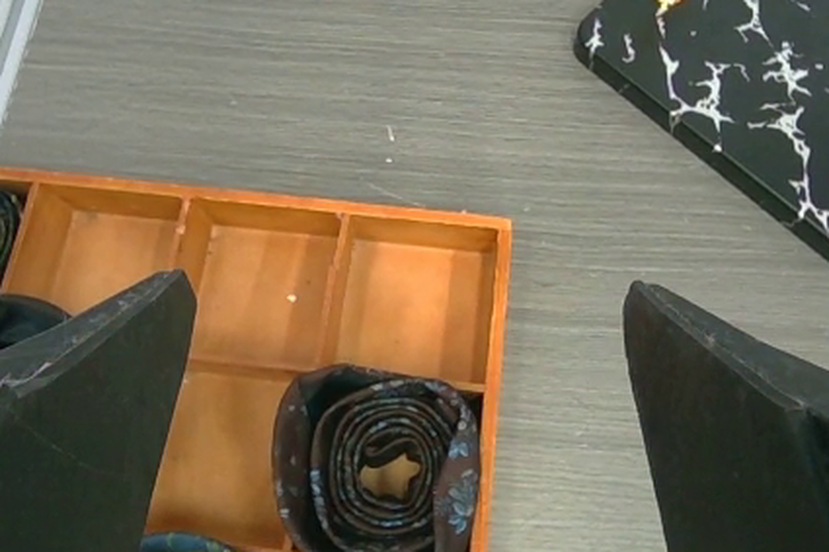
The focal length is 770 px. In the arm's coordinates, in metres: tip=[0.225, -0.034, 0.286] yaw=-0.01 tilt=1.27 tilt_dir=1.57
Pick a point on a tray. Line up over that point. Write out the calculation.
Tray: pixel (307, 285)
Going straight down, the gripper lands at: (423, 426)
Offset right in the image ≈ -0.066 m
Offset up in the image ≈ 0.080 m
Image right, in the arm's axes = (cos(yaw), sin(yaw)) = (cos(-0.01), sin(-0.01)) = (1.000, -0.010)
Image up, in the arm's axes = (-sin(yaw), cos(yaw)) = (0.010, 1.000)
Move = offset right × image right + offset up × image up = -0.066 × (1.000, -0.010) + 0.080 × (0.010, 1.000) = (-0.065, 0.081) m
Target = tip + move = (0.225, -0.034) + (-0.065, 0.081) = (0.160, 0.047) m
Length of the move = √((-0.065)² + 0.081²) = 0.104 m
Already lined up (within 0.02 m)? 0.104 ≥ 0.02, so no
